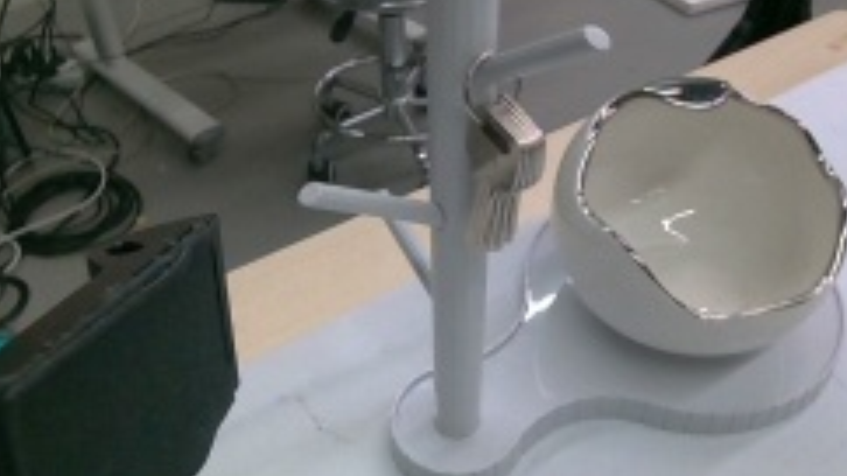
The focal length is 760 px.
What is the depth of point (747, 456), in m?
0.342
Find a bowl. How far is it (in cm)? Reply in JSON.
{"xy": [701, 194], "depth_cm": 40.2}
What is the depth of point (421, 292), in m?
0.408
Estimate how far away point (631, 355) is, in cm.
36.5
